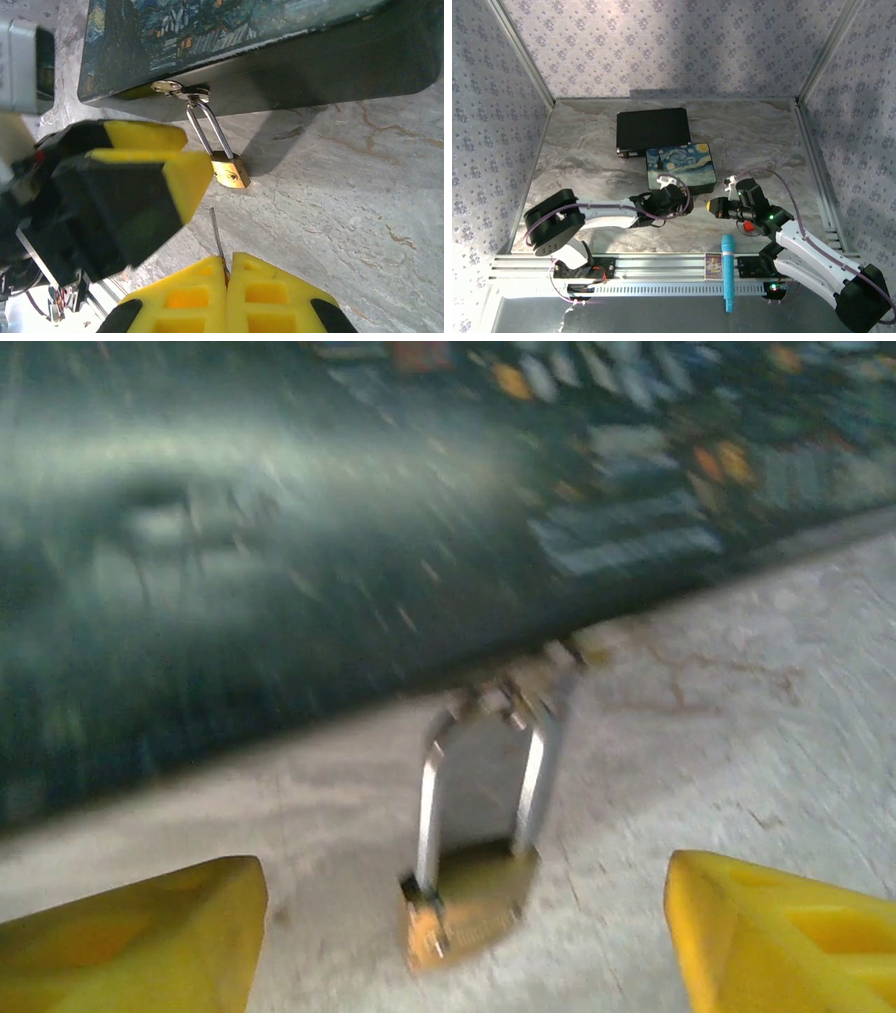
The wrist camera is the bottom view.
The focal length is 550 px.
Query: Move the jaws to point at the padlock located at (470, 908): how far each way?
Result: Right: 2 mm, then down: 17 mm
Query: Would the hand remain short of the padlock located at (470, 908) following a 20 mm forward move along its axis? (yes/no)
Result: No
